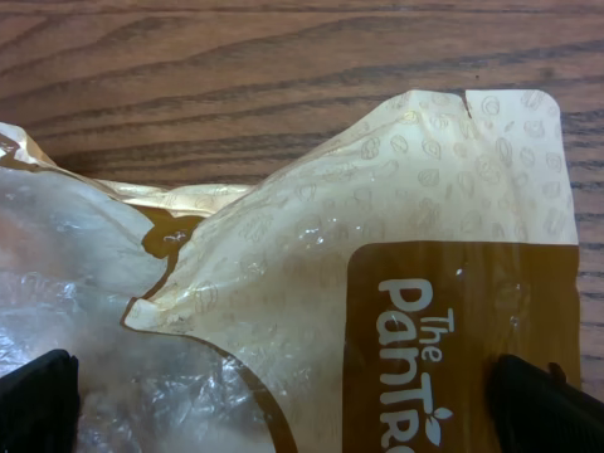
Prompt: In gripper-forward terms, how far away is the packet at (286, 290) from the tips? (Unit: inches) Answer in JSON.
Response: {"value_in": 0.6}

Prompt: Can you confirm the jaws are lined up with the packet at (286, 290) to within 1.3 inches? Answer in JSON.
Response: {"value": true}

